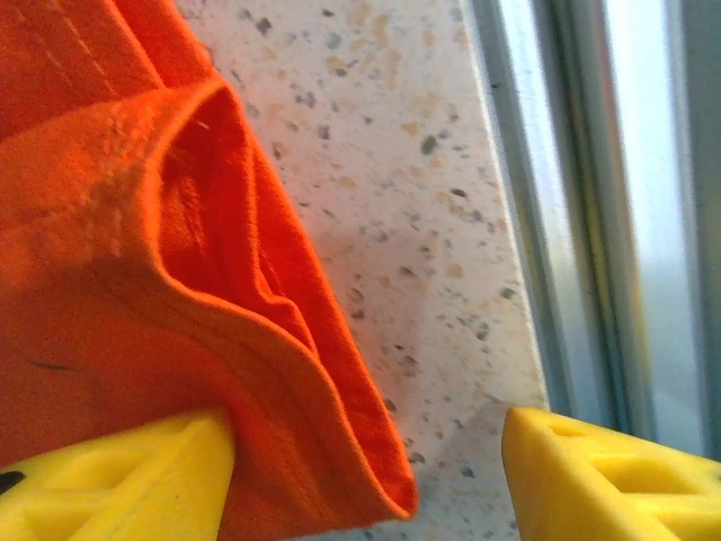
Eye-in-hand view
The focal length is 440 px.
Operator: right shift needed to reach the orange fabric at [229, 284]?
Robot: no
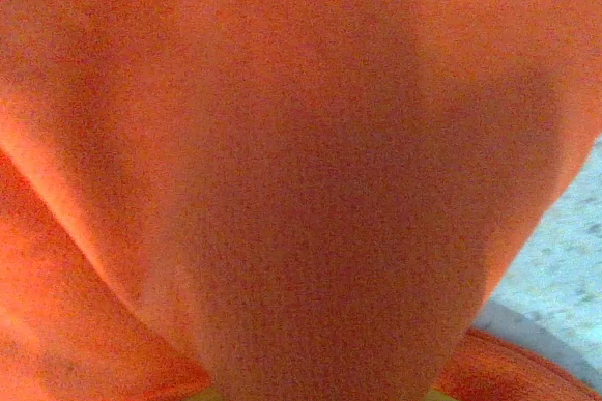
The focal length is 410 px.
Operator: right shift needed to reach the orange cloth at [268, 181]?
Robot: no
